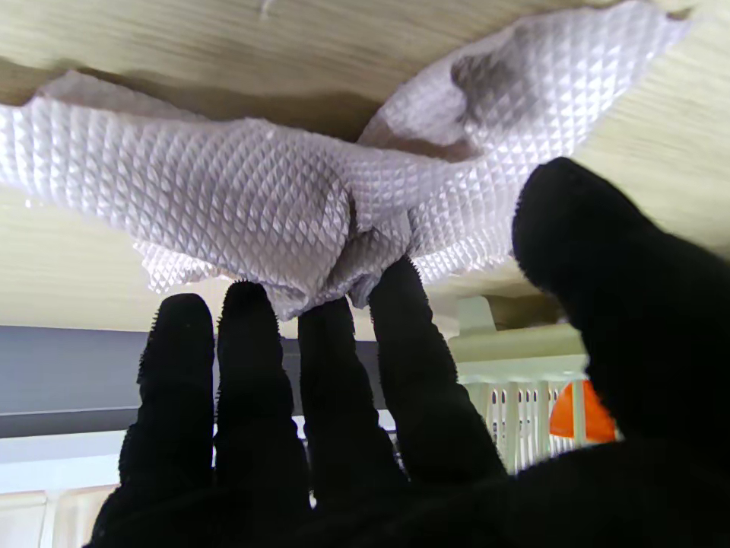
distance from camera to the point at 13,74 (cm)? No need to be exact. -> I'd say 9 centimeters.
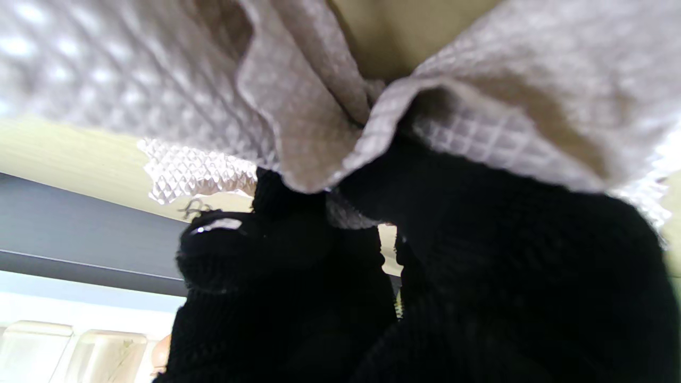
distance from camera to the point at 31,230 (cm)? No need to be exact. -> I'd say 40 centimeters.
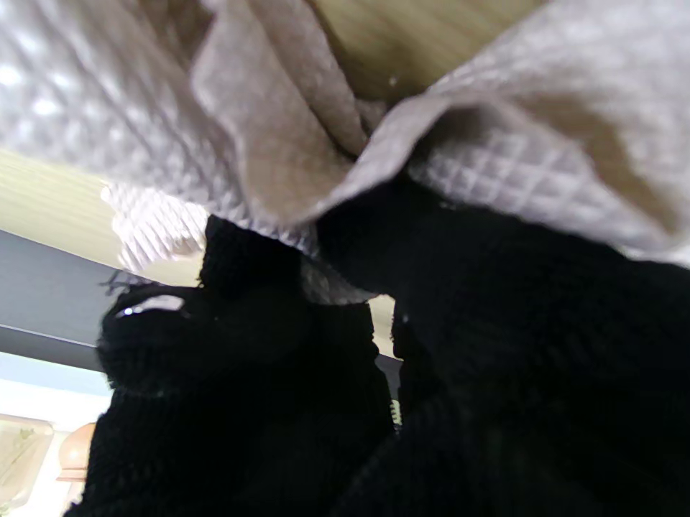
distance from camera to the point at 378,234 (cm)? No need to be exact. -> I'd say 8 centimeters.
